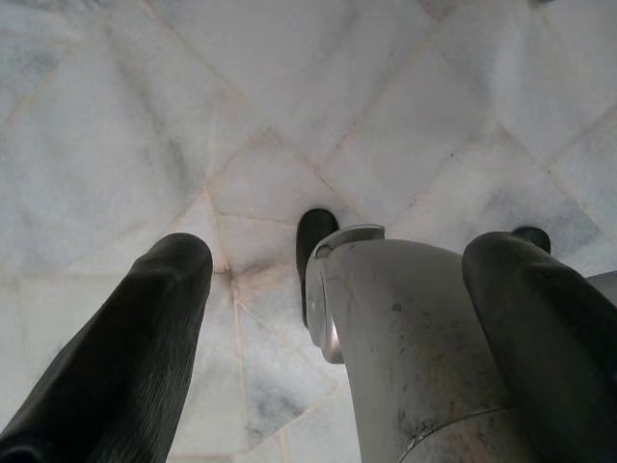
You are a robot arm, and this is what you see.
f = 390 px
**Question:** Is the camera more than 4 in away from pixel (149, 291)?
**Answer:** no

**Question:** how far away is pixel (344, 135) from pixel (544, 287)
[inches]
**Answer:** 19.0

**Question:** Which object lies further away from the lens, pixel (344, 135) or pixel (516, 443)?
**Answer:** pixel (344, 135)

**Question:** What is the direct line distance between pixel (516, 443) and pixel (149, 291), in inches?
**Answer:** 2.8

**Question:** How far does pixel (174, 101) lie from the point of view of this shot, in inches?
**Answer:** 20.7

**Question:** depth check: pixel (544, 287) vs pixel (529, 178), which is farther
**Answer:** pixel (529, 178)

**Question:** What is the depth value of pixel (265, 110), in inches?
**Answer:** 20.8

